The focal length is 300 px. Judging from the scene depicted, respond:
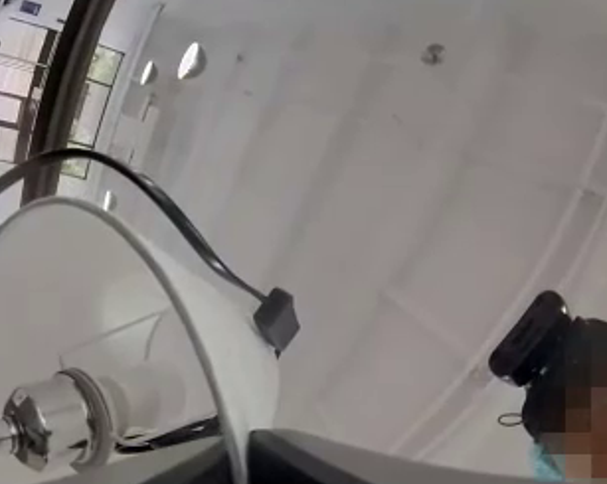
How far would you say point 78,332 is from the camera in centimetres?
12.7

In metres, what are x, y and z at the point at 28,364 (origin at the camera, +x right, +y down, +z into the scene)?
(-0.155, 0.067, 0.115)

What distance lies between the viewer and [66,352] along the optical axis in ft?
0.405

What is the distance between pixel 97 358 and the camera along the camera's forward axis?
0.422 ft

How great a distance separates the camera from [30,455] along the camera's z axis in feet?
0.265

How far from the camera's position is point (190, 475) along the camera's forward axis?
5.8 centimetres

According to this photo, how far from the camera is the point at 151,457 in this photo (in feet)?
0.210

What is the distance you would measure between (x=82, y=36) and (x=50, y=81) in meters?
0.120

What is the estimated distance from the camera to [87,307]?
0.128m

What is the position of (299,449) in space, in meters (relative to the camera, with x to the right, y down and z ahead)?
(0.001, 0.060, 0.076)

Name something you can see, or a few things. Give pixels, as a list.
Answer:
- shade [103,307]

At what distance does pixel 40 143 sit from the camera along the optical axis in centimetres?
50.3

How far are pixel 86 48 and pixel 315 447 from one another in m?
0.787
